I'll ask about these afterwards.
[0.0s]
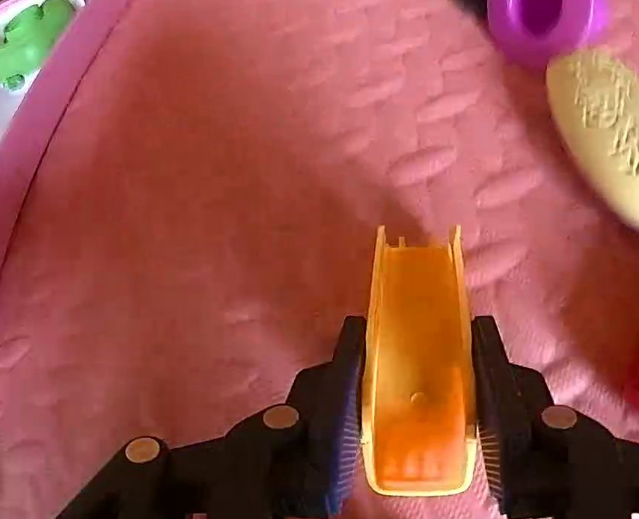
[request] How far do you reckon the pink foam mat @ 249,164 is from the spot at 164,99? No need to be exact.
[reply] roughly 3 inches
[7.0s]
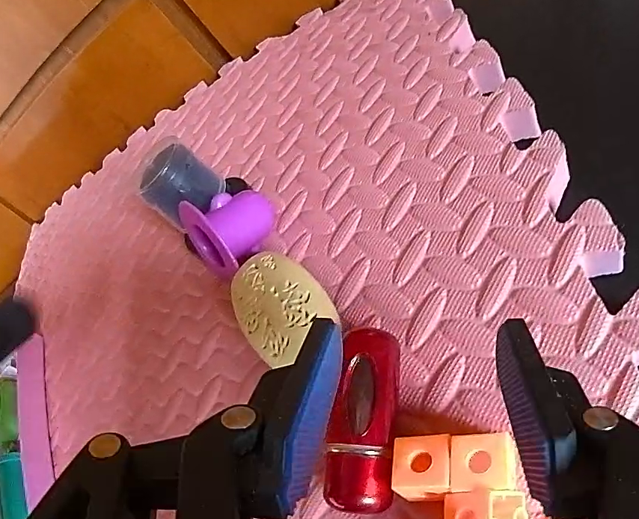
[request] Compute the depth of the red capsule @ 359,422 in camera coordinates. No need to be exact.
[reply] roughly 6 inches
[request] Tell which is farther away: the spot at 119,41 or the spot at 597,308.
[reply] the spot at 119,41
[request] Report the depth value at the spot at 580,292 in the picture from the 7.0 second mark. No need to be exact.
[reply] roughly 6 inches
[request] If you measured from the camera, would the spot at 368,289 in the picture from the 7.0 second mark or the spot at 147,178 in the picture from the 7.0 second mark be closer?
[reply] the spot at 368,289 in the picture from the 7.0 second mark
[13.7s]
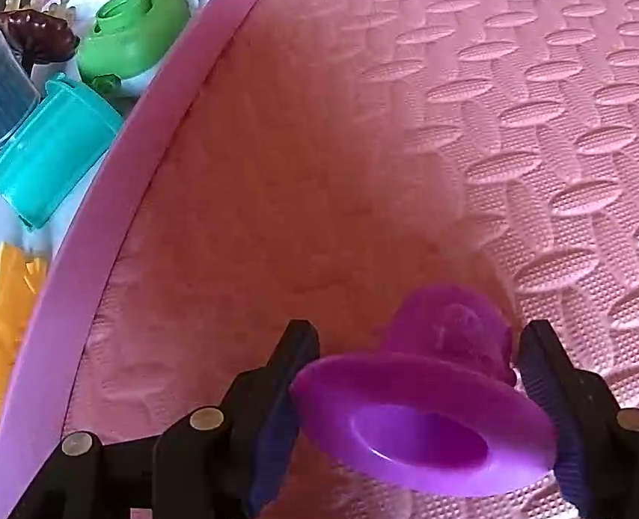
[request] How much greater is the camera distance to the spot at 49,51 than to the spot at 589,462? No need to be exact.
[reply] roughly 6 inches
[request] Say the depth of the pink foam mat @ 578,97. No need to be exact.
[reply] roughly 6 inches
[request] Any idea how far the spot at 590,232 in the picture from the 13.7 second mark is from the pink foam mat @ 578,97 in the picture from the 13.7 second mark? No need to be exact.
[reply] roughly 3 inches
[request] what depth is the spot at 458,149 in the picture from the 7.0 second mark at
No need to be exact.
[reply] roughly 9 inches
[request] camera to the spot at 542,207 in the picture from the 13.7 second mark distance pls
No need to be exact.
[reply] roughly 5 inches
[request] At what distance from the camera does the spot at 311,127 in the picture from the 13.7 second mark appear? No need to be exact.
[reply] roughly 7 inches
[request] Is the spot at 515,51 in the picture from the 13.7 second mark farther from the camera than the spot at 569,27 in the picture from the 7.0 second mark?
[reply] no
